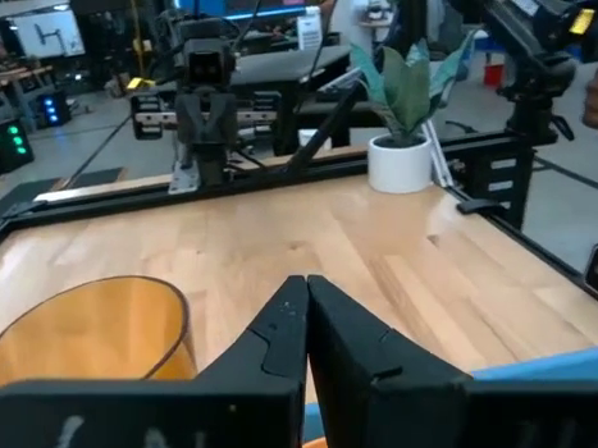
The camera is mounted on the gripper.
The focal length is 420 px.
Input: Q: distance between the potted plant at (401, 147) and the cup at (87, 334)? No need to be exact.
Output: 57 centimeters.
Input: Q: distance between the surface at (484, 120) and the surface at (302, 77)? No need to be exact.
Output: 310 centimeters.
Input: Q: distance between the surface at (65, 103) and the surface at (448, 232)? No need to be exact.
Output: 539 centimeters.
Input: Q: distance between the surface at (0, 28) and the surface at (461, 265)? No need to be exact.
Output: 558 centimeters.
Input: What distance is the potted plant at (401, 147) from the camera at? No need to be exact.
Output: 68 centimeters.
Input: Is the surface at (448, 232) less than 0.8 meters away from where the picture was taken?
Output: Yep.
